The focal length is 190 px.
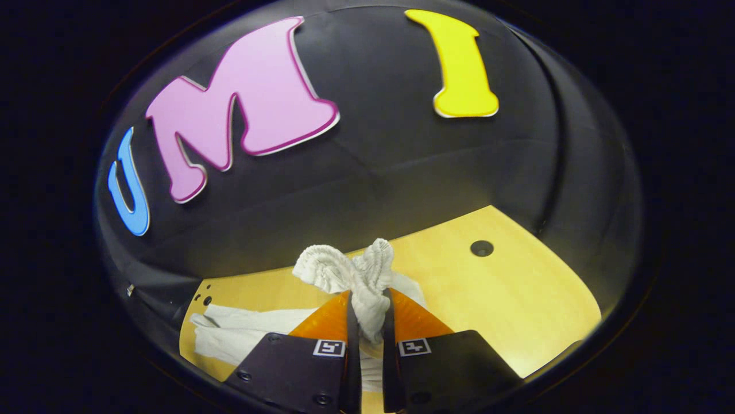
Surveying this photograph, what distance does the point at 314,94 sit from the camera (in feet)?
0.62

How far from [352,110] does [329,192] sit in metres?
0.16

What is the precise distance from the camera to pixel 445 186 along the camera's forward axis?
350mm

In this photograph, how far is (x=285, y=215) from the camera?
0.32 m

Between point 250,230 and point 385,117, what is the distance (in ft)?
1.17

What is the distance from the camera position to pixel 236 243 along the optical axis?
1.119 feet

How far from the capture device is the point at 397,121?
9.86 inches

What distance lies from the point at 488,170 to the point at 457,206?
12.3 centimetres

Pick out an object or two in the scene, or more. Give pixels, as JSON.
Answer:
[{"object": "trousers", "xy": [235, 333]}, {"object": "table", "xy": [505, 299]}]

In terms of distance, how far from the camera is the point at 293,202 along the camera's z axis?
30.6 cm

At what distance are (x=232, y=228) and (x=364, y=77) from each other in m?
0.40

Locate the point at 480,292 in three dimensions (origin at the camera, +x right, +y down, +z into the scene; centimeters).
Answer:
(17.7, 14.4, 22.4)

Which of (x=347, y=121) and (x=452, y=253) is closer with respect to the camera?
(x=347, y=121)

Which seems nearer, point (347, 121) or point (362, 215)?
point (347, 121)

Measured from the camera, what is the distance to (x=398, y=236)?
40.4 centimetres

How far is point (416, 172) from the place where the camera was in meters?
0.32

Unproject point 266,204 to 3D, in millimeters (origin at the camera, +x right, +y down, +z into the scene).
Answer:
(-188, -14, 300)

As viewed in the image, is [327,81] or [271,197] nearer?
[327,81]
